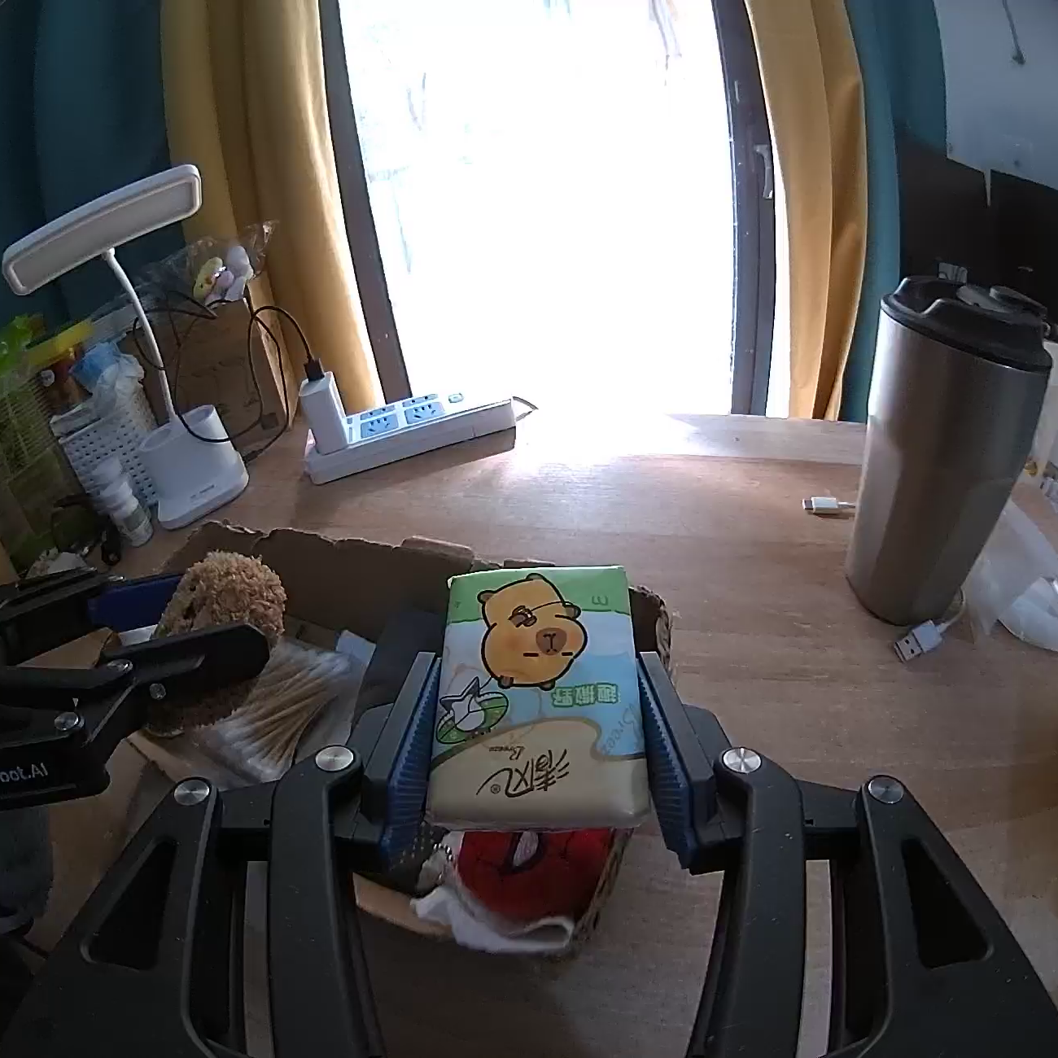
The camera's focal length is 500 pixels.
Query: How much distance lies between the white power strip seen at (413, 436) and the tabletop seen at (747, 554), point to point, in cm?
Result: Approx. 28.0 cm
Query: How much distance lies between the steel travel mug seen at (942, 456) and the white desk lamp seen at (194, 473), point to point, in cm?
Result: Approx. 55.9 cm
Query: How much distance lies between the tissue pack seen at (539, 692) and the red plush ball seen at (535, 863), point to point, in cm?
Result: Approx. 5.5 cm
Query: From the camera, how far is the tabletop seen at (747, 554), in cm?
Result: Approx. 27.4 cm
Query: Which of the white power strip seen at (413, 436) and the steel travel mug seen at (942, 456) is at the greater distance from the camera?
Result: The white power strip
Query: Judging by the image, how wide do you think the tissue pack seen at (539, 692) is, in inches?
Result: Approx. 1.7 in
